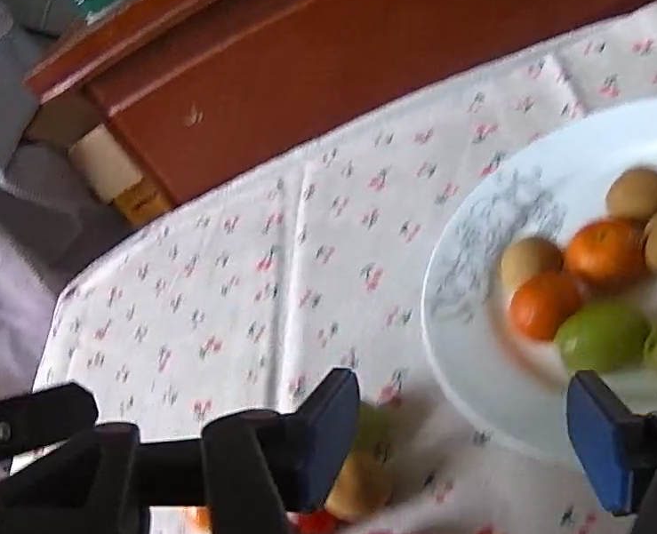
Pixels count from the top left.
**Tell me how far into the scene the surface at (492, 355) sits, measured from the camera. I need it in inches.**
roughly 10.5 inches

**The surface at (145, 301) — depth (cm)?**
roughly 46.9 centimeters

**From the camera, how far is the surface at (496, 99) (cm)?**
roughly 40.2 centimeters

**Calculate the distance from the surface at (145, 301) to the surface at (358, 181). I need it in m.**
roughly 0.179 meters

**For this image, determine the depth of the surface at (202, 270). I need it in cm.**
roughly 45.5 centimeters

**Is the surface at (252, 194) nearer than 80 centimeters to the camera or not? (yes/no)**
yes

